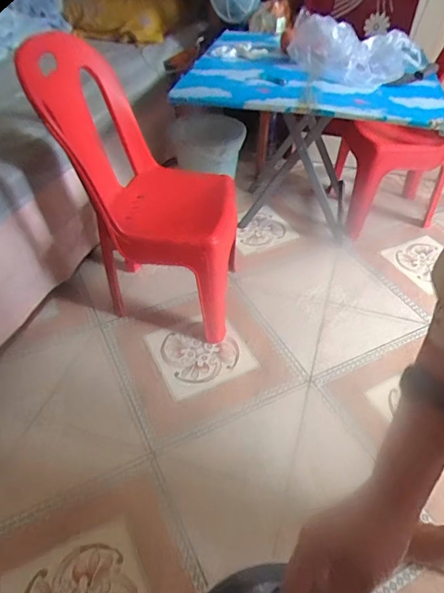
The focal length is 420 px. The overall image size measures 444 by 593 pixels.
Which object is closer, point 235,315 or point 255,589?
point 255,589

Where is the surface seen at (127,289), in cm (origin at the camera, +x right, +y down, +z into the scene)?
(-30.3, -2.0, 135.1)

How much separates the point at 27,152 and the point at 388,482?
1.178 meters

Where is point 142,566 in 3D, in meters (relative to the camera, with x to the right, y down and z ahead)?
(-0.148, 0.503, 0.765)

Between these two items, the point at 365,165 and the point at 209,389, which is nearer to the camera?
the point at 209,389

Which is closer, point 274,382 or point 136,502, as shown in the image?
point 136,502

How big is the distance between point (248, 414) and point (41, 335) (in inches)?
23.90

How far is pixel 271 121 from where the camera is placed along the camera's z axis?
5.745 ft

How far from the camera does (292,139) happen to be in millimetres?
1645

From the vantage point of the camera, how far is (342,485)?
0.842 meters

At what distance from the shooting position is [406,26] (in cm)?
152.6

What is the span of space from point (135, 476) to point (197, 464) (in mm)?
133

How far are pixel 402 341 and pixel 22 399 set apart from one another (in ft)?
3.331

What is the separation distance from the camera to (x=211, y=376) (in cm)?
107.0

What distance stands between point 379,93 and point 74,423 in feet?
3.754

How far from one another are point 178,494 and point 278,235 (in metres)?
0.944

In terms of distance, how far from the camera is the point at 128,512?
83.2 cm

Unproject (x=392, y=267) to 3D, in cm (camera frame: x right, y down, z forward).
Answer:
(58.3, -9.8, 141.4)

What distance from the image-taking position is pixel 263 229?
1.545 metres

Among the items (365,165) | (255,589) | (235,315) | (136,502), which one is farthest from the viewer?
(365,165)

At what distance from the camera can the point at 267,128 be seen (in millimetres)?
1776

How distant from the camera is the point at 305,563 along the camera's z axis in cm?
32.7

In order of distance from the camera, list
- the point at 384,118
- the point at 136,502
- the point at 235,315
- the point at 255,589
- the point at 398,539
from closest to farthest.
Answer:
the point at 398,539
the point at 255,589
the point at 136,502
the point at 384,118
the point at 235,315
